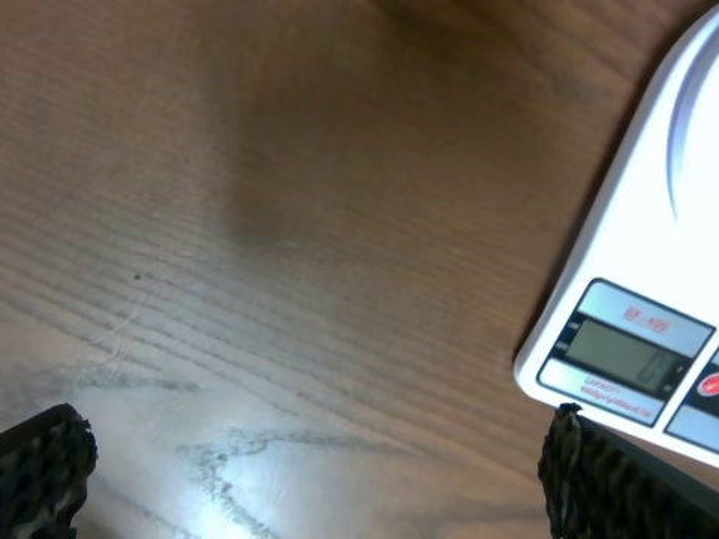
Query: What is the remaining forward travel for the fingers to reach the scale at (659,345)? A rough figure will do. Spell it out.
Result: eleven centimetres
